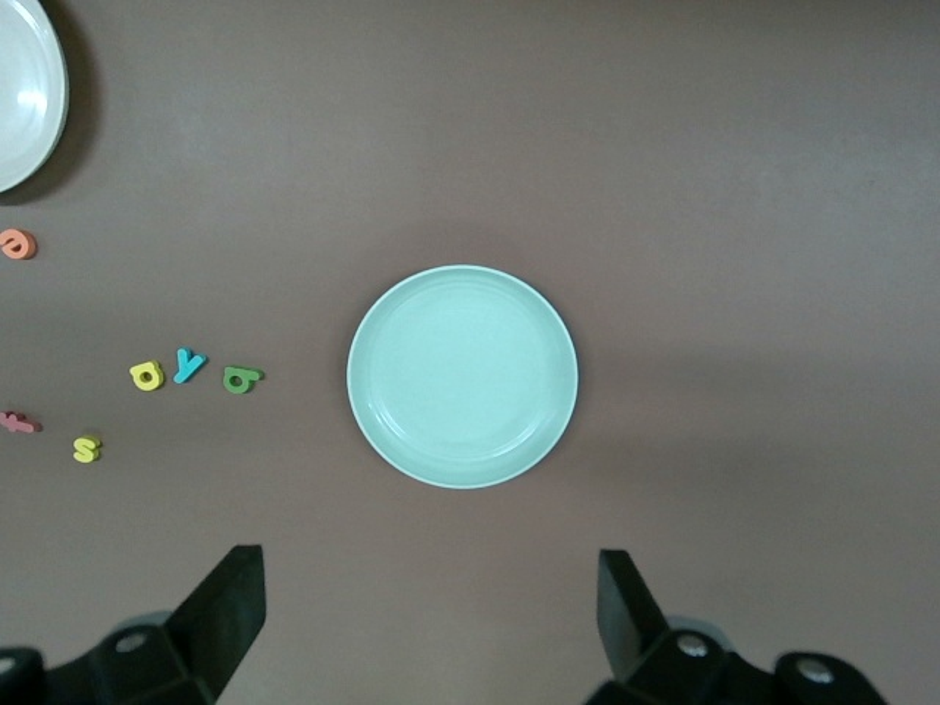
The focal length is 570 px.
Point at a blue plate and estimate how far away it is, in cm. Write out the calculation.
Pixel: (461, 373)
Endpoints: (347, 377), (576, 377)
Size in pixels = 576 - 347 = 229 px
True size ≈ 19.7 cm
Distance = focal length × true size / size in pixels = 570 × 19.7 / 229 = 49.0 cm
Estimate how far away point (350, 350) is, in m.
0.514
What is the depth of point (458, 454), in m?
0.525
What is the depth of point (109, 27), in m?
0.461
